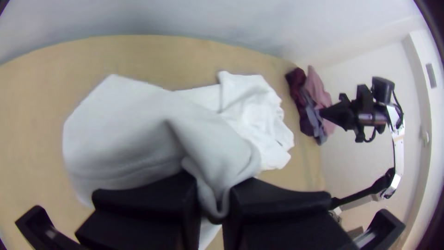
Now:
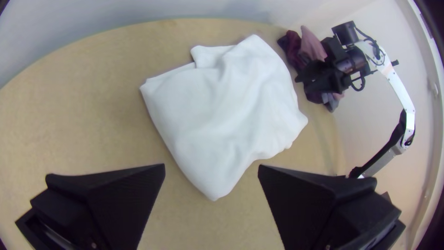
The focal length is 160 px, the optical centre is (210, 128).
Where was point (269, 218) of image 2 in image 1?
hidden
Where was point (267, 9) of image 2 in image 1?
[282, 43]
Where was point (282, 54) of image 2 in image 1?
[286, 88]
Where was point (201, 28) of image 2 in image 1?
[227, 54]
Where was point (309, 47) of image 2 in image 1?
[311, 86]
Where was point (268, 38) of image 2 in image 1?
[278, 72]
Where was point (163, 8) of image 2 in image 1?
[199, 27]
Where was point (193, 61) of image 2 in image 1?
[218, 83]
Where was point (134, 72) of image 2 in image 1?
[172, 81]
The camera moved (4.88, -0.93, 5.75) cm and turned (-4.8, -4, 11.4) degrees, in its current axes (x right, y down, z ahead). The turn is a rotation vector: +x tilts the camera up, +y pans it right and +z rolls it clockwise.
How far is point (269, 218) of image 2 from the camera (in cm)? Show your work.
In image 1: hidden, so can't triangulate
Depth by eye ≈ 27.7 cm
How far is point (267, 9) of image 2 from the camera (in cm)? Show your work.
In image 1: (282, 43)
Lens distortion: too large to triangulate
Depth by eye ≈ 47.8 cm
